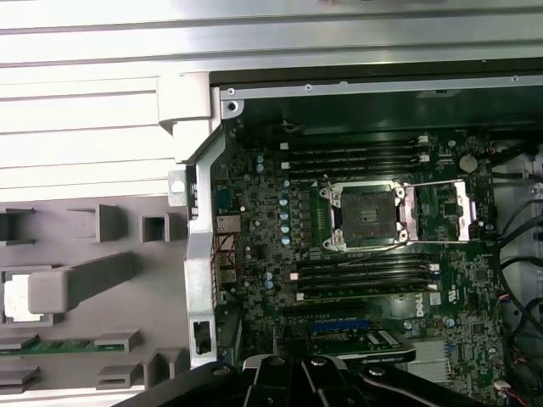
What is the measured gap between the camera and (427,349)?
1.168ft

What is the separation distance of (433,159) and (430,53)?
0.129 metres

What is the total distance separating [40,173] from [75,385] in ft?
0.790

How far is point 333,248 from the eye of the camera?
36.2 cm

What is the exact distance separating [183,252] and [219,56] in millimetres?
228

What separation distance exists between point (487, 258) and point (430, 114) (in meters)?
0.177

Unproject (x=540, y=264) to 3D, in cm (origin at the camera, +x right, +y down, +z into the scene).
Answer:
(30.6, 6.5, 37.7)

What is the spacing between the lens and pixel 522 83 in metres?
0.220

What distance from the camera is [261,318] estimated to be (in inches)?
14.16

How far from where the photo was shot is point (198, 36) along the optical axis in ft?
1.270

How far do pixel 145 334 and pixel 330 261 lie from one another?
0.219 m

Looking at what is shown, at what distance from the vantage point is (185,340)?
372 mm

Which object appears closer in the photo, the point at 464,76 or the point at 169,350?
the point at 464,76

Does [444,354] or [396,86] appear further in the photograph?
[444,354]

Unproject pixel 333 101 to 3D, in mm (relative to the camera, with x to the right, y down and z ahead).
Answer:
(46, -76, 240)

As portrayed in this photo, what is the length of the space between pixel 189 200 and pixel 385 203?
0.737ft

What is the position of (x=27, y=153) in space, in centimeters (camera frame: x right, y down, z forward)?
(-27.7, -6.2, 38.1)

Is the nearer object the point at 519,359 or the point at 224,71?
the point at 224,71

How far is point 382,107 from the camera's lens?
0.276 m

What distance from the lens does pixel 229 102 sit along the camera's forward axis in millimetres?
217

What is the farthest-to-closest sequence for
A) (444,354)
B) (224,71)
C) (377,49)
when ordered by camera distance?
(377,49) → (444,354) → (224,71)

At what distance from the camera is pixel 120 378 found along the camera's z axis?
34.6cm

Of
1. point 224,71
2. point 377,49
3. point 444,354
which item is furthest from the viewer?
point 377,49
